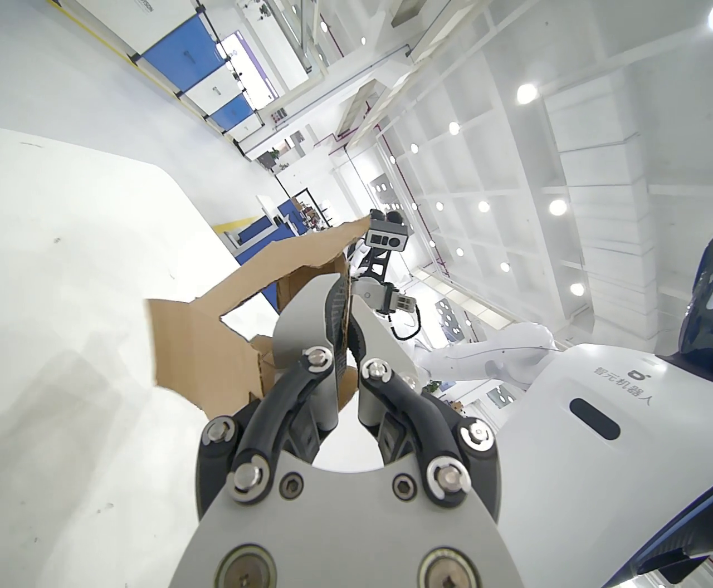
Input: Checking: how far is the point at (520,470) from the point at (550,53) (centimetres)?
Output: 409.9 centimetres
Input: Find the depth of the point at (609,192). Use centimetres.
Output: 287.6 centimetres
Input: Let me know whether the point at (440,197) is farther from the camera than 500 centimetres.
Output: yes
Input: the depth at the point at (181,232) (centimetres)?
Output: 51.6 centimetres
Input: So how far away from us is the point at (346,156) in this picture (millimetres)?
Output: 6758 millimetres
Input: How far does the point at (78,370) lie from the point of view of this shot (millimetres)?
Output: 214 millimetres
